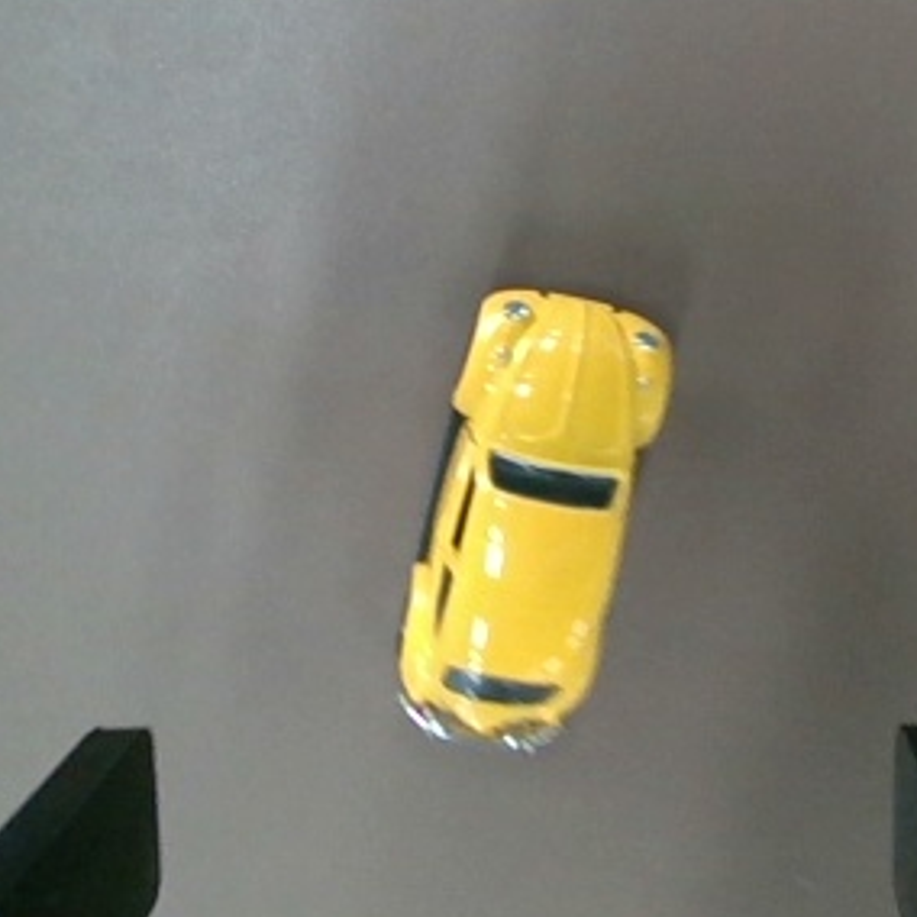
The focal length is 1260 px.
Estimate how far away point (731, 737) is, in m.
0.33
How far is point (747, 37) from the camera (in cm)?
30.3
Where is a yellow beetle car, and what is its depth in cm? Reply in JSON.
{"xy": [566, 376], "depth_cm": 28.3}
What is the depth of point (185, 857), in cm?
30.8
